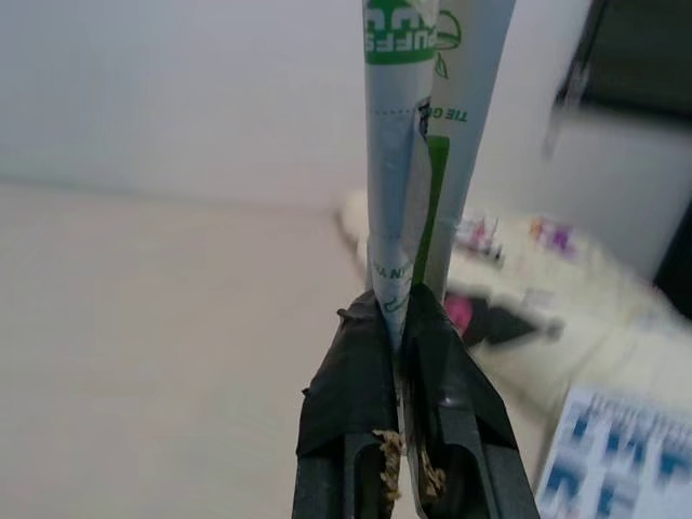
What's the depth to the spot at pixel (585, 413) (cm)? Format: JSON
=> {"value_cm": 41.0}
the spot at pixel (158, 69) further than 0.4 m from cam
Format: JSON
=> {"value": true}
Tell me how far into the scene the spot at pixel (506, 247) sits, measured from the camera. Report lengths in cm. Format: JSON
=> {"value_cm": 85.6}
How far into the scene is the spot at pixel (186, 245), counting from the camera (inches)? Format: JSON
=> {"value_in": 29.1}
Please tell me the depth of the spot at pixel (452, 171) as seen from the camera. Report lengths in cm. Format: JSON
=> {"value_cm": 8.8}
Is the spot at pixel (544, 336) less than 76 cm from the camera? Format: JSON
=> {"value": true}
